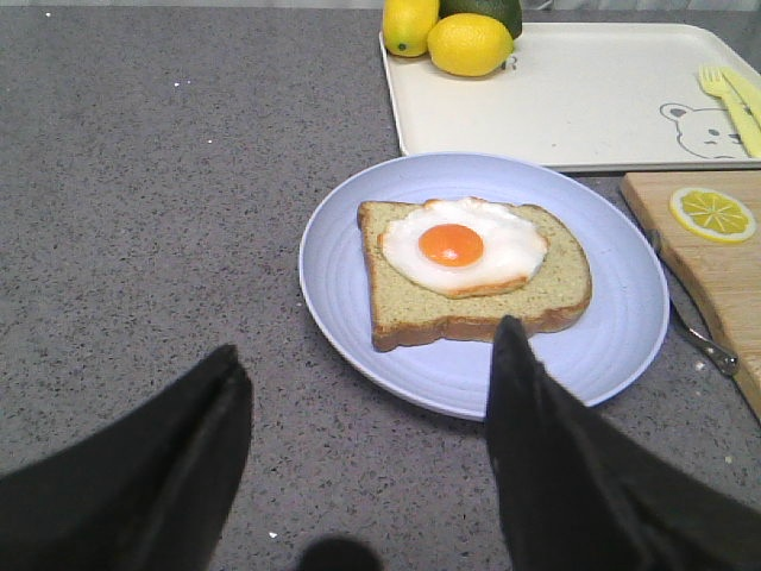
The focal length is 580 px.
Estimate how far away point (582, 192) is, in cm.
41.8
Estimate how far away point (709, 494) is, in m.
0.071
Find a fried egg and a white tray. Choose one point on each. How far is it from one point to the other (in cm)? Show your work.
Fried egg: pixel (460, 249), depth: about 36.2 cm
White tray: pixel (596, 95), depth: about 57.5 cm
Difference in the image plane: about 22.3 cm
Depth difference = 57.5 - 36.2 = 21.3 cm
Total distance = sqrt(difference in the image plane^2 + depth difference^2) = sqrt(22.3^2 + 21.3^2) = 30.8 cm
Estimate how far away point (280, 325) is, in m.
0.359
